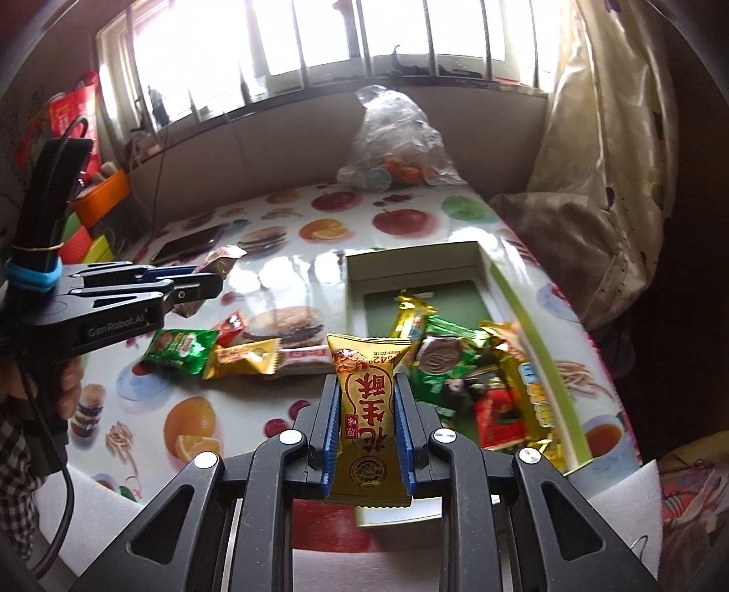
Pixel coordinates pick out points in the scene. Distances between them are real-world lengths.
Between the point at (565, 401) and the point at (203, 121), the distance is 79.4 centimetres.
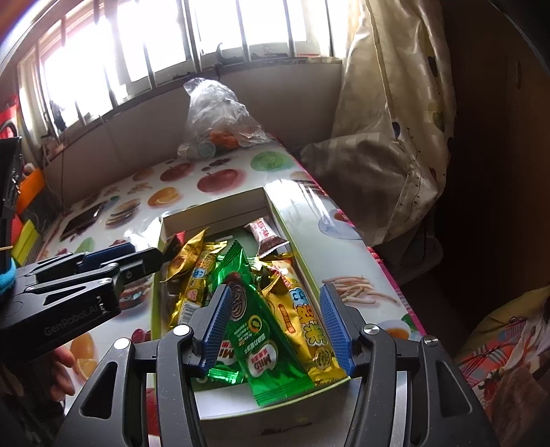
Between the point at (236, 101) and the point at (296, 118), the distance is 26.1 centimetres.
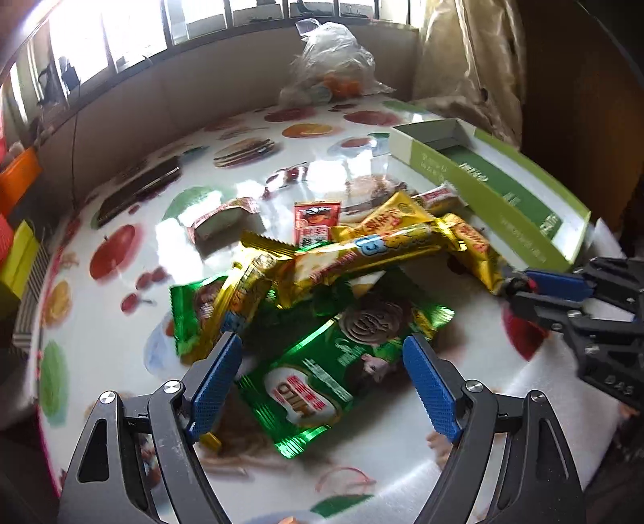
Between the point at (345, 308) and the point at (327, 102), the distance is 47.1 centimetres.
